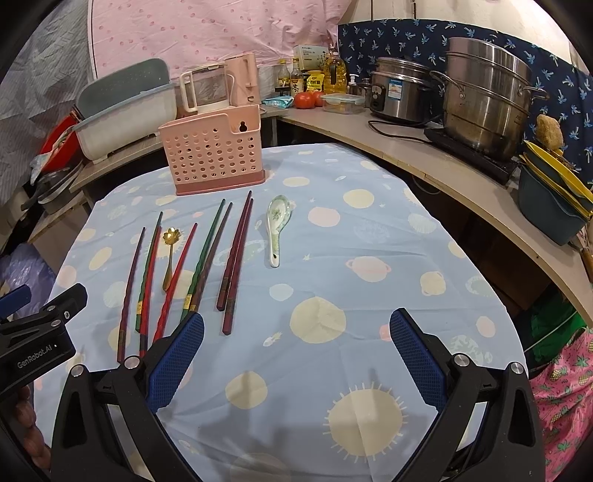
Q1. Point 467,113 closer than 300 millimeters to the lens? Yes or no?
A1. no

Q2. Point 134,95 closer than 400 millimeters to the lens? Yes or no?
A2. no

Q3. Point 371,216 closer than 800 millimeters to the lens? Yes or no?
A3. yes

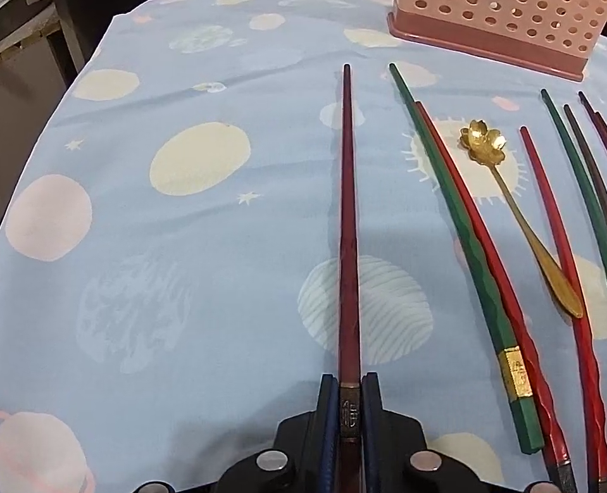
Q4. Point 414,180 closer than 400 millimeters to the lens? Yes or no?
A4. yes

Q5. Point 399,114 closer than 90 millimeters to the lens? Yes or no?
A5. no

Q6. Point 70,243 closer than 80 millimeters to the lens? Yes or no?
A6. no

